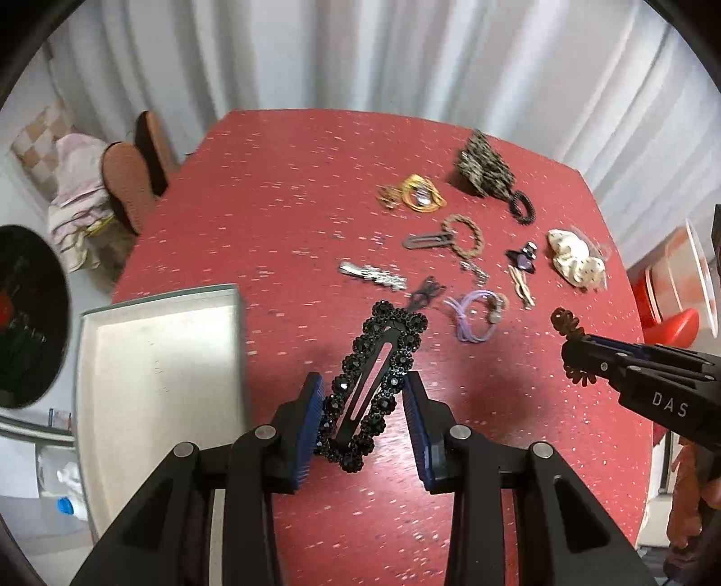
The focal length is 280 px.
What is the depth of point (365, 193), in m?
0.322
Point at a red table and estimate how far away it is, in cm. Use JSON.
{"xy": [280, 212], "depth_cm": 30.1}
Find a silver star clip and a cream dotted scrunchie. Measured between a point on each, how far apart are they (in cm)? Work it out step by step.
Silver star clip: pixel (374, 275), depth ≈ 26.7 cm
Cream dotted scrunchie: pixel (576, 261), depth ≈ 27.6 cm
Offset in the image plane ≈ 26.2 cm
Depth offset = 27.6 - 26.7 = 0.9 cm
Total distance = √(offset in the image plane² + depth offset²) = √(26.2² + 0.9²) = 26.2 cm
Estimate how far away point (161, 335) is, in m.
0.226
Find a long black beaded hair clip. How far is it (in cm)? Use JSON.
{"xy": [376, 382], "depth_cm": 11.5}
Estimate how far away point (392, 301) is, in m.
0.266
